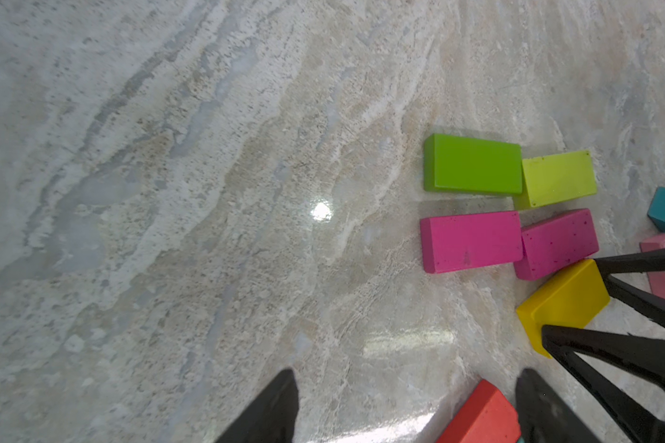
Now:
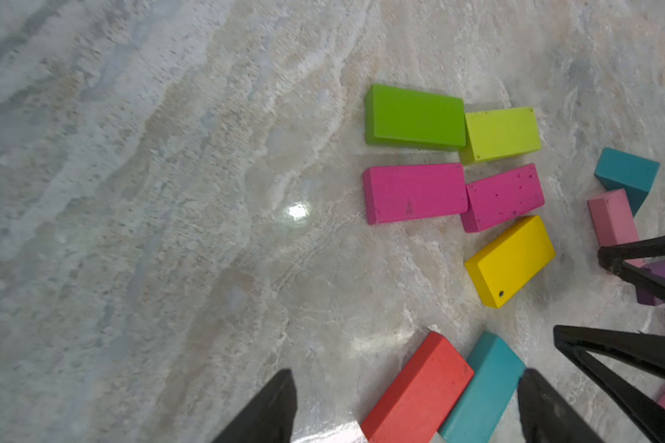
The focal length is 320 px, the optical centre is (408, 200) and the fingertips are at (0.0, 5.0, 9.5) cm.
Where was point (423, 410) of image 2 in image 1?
out of view
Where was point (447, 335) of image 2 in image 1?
[497, 383]
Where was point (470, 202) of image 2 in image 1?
[525, 250]
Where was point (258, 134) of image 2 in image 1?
[325, 184]
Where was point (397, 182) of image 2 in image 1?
[455, 231]
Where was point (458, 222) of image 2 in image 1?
[511, 268]
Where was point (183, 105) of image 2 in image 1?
[258, 158]
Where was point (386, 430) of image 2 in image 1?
out of view
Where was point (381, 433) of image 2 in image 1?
out of view
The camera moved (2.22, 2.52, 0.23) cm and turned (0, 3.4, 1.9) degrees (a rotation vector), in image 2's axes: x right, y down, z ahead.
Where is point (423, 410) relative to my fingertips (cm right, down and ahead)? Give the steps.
Same point in image 1: out of view, so can't triangulate
Depth by eye ~ 16.8 cm
Right of the camera ~ 0.8 cm
Down from the camera ~ 10.4 cm
Offset = (right, down, depth) - fingertips = (0.8, 10.4, 16.8) - (0.0, 5.0, 9.5) = (0.8, 5.4, 7.3) cm
Between the fingers? no
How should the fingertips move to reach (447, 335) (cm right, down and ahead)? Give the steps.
Same point in image 1: (497, 383)
Lens distortion: small, but non-square pixels can throw off triangulation
Depth by eye ~ 19.5 cm
Right of the camera ~ 2.4 cm
Down from the camera ~ 7.7 cm
Offset = (right, down, depth) - fingertips = (2.4, 7.7, 19.5) - (0.0, 5.0, 9.5) = (2.4, 2.7, 10.0) cm
Between the fingers? no
